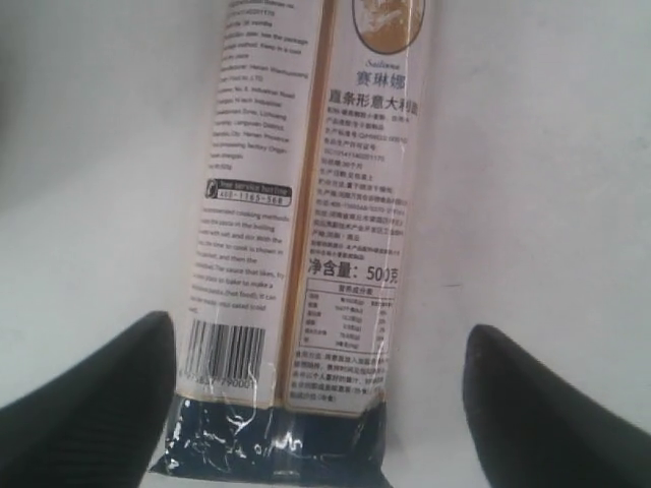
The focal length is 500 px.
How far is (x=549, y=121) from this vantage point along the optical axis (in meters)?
0.23

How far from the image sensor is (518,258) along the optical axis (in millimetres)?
227

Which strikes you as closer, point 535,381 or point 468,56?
point 535,381

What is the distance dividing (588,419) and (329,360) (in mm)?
123

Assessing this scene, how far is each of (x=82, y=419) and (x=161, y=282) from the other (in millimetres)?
159

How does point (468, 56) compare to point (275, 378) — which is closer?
point (275, 378)

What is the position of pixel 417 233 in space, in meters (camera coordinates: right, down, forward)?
(0.043, 0.005, 0.229)

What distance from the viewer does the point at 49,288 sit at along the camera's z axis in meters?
0.23

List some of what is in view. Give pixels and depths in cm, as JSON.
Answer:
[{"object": "long dark noodle packet", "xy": [306, 203], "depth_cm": 19.8}]

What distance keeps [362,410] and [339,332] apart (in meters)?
0.03

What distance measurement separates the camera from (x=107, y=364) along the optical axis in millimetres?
90

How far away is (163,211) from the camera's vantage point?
0.23 meters

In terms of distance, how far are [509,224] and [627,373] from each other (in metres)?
0.08

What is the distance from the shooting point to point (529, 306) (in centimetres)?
22.5

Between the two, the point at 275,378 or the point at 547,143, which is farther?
the point at 547,143

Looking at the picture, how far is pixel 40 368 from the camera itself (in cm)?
22.7

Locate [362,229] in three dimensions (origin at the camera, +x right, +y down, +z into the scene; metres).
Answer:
(0.015, 0.003, 0.198)

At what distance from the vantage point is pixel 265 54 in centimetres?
20.2
